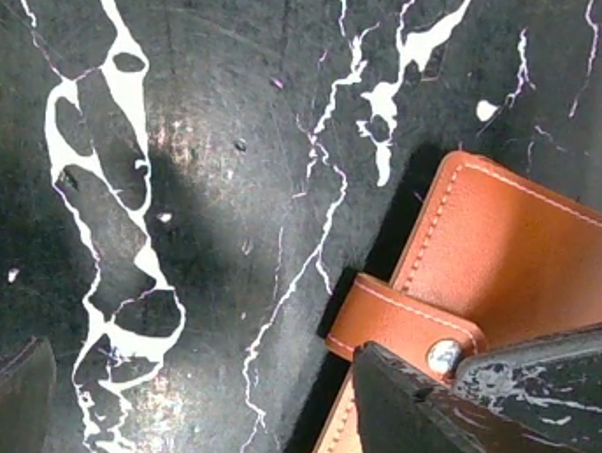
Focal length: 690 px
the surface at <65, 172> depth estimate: 15.6cm
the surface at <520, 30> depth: 19.5cm
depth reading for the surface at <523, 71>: 19.7cm
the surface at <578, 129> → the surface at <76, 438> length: 16.3cm
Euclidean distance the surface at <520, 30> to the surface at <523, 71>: 1.1cm
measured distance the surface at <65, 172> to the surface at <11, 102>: 2.0cm
